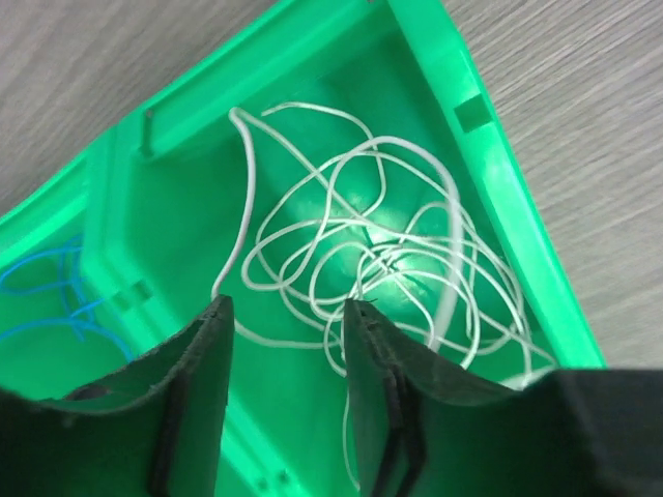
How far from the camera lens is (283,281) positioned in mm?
205

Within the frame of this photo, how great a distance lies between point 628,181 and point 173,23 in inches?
7.60

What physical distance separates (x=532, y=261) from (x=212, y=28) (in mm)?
152

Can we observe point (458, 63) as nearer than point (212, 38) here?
Yes

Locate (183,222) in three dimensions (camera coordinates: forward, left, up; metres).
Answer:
(0.164, 0.055, 0.010)

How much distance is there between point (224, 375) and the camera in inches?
4.52

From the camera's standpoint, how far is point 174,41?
0.19 m

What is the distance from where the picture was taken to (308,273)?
209 millimetres

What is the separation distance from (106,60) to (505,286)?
20.5 centimetres

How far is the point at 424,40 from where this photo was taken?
0.340 feet

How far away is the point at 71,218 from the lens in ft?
0.59

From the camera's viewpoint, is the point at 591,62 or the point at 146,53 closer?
the point at 591,62

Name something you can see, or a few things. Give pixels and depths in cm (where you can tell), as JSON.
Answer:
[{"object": "blue cable", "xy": [78, 292]}, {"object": "white cable", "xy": [362, 249]}, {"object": "green bin", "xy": [507, 207], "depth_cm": 11.1}]

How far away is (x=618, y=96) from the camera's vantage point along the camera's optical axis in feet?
0.55

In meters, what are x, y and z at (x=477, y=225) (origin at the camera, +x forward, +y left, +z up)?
(0.193, -0.061, 0.010)

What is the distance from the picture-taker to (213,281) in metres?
0.17

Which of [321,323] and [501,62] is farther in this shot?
[321,323]

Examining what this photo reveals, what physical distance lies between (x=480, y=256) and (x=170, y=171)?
5.26 inches
